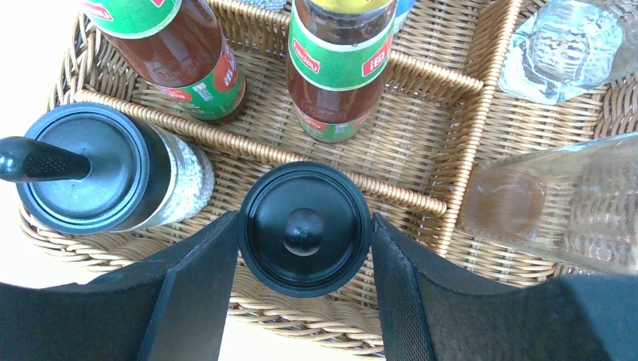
1. my fingertips and the shaker at 107,176, less than 3.9 cm apart?
No.
2. Work out how far left or right the wicker tray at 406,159 is from the claw. No need to be exact.
8 cm right.
3. How much does the wrist need to advance for the fingertips to be even with the wicker tray? No need to be exact.
10 cm.
